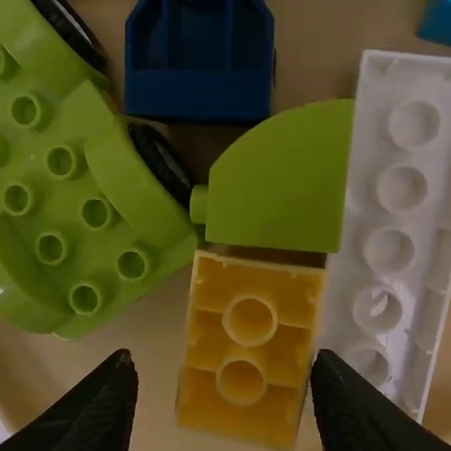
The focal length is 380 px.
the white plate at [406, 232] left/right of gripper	Right
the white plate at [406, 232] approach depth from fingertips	1.8cm
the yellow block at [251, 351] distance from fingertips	1.8cm
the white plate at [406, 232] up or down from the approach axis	Up
